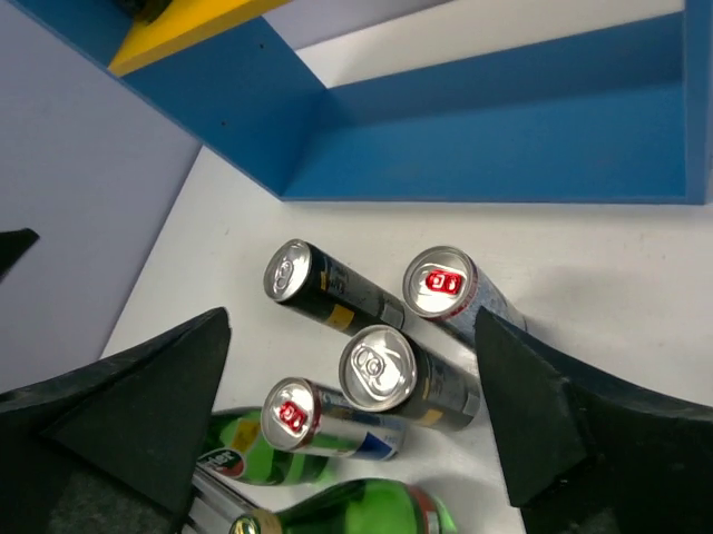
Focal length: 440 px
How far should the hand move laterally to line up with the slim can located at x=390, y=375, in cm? right: 2.0 centimeters
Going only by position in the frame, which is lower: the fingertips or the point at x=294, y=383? the point at x=294, y=383
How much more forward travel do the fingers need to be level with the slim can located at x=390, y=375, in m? 0.037 meters
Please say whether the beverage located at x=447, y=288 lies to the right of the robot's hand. yep
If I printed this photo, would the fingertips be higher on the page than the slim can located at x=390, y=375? yep
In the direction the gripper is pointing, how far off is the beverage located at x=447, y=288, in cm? 8.8 centimeters
